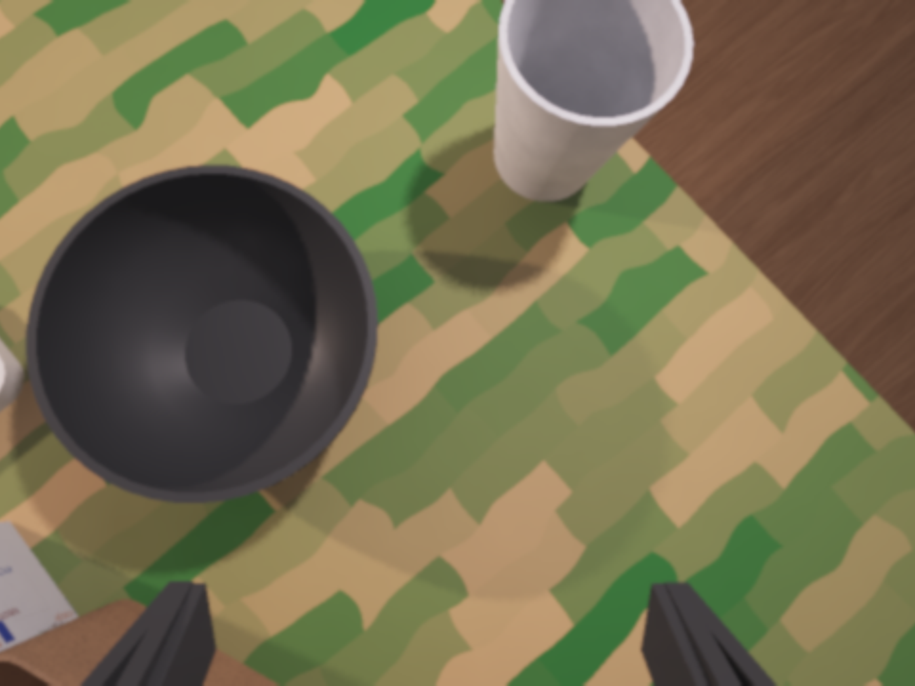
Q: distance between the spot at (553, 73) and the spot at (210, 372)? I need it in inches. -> around 9.4 inches
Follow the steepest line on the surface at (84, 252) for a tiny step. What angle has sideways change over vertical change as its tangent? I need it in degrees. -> around 8 degrees
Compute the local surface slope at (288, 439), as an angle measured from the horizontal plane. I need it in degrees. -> around 49 degrees
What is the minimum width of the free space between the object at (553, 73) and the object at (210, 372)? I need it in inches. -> around 3.6 inches
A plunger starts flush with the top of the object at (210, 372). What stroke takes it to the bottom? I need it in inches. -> around 2.4 inches
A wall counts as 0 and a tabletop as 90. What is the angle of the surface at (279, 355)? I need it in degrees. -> around 90 degrees
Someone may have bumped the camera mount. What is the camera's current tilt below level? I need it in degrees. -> around 77 degrees
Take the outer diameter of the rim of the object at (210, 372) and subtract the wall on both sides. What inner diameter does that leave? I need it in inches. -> around 5.6 inches
